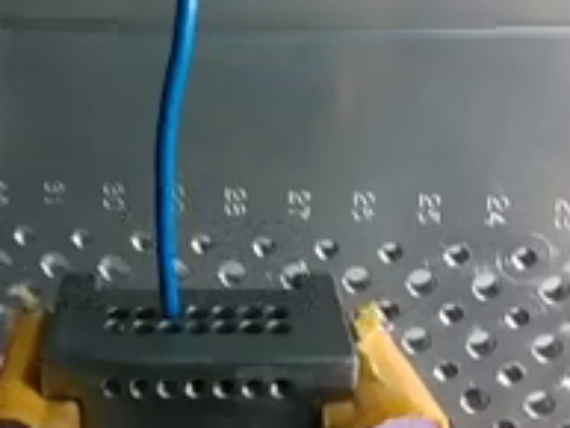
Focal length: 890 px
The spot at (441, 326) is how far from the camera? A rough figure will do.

293 mm

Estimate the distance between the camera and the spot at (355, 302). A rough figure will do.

292 mm

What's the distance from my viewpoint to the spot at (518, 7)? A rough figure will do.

264 mm

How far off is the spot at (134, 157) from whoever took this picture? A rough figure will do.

279 mm

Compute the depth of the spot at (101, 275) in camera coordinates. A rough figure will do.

292 mm

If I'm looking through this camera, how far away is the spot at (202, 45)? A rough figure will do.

270 mm

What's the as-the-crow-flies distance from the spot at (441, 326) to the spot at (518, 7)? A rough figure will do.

100 mm

